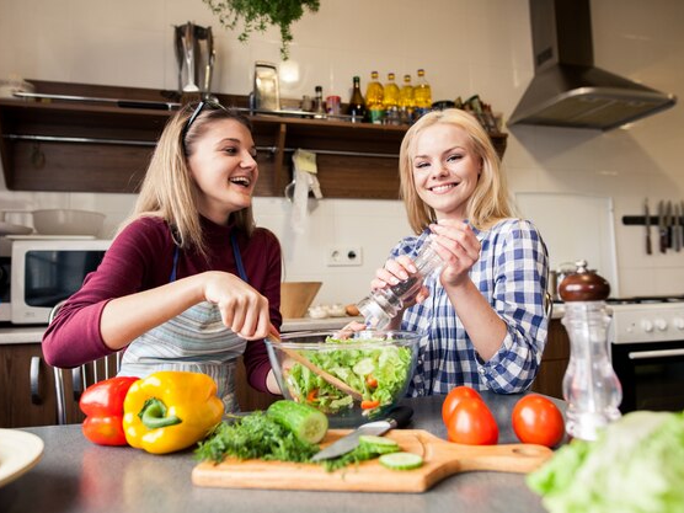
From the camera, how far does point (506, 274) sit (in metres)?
1.17

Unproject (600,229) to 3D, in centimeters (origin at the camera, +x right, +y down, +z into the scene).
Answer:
(168, -18, 333)

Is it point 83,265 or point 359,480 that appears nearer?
point 359,480

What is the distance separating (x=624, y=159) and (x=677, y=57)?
0.90 m

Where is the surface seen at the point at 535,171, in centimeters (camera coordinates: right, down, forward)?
(123, -54, 325)

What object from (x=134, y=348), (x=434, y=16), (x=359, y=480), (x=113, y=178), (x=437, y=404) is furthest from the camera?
(x=434, y=16)

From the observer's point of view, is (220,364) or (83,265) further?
(83,265)

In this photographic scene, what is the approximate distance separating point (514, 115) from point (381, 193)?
943 mm

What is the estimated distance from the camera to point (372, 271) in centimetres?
291

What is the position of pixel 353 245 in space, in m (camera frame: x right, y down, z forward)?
(0.07, -0.06, 2.88)

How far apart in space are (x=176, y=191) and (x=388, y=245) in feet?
5.84

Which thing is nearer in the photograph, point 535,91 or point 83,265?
point 83,265

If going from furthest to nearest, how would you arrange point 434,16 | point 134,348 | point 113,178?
point 434,16 → point 113,178 → point 134,348

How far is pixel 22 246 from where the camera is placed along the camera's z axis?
6.57 feet

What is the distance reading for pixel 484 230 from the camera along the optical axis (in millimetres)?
1287

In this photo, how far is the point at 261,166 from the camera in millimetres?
2762

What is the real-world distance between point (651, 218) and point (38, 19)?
3.81 metres

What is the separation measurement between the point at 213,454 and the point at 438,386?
75cm

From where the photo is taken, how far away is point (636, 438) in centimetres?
37

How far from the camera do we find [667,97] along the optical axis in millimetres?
2764

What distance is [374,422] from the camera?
0.78m

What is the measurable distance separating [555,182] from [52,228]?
2877 mm

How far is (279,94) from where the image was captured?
2.84 metres
